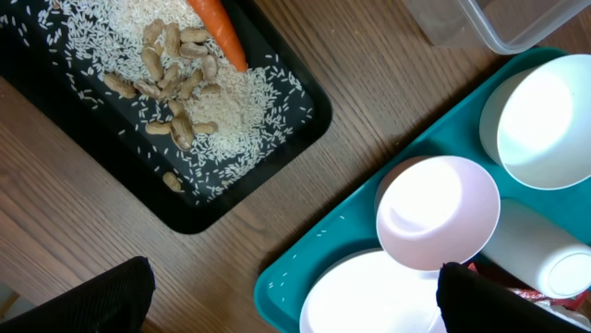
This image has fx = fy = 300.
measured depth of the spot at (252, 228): 32.8 centimeters.
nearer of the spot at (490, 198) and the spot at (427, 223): The spot at (490, 198).
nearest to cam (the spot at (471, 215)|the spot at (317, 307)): The spot at (471, 215).
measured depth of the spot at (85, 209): 30.7 centimeters.
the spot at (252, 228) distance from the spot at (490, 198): 24.0 centimeters.
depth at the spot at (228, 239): 33.0 centimeters.
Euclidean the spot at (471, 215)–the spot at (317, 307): 20.1 centimeters.
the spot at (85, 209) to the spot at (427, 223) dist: 36.3 centimeters.
